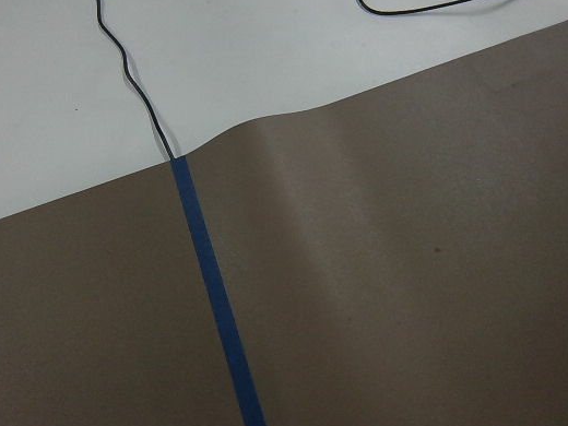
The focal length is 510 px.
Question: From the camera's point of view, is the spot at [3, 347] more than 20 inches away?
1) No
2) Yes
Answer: 1) No

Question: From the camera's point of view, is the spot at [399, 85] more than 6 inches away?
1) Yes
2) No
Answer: 1) Yes

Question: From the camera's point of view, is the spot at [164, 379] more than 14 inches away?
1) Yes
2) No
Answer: 2) No

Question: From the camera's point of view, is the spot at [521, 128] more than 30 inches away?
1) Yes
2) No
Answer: 2) No

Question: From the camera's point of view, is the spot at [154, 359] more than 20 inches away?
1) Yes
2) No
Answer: 2) No

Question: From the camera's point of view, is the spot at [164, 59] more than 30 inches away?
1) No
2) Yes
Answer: 1) No

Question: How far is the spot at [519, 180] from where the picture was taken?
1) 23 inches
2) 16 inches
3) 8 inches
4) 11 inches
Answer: 4) 11 inches

